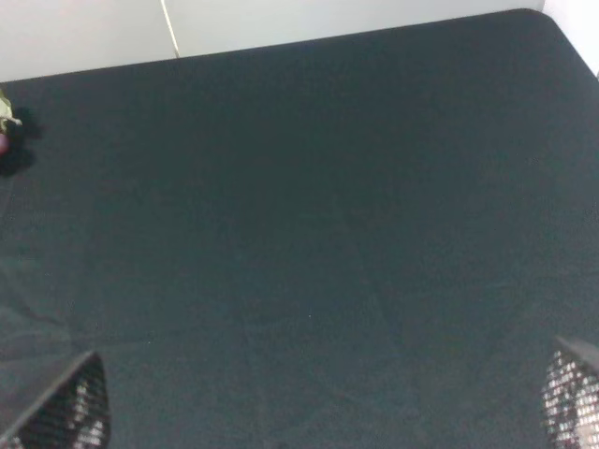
(1) 20 cm — is the spot at column 436, row 290 closer than that to the camera? Answer yes or no.
Solution: no
(2) Tell me the distance from the viewpoint to the spot at column 37, row 42.
Solution: About 62.1 cm from the camera.
(3) What distance is the spot at column 432, row 208 from the camera at?
Solution: 47.5 cm from the camera.
(4) Quick one: depth of the spot at column 17, row 254?
Solution: Roughly 46.9 cm from the viewpoint.
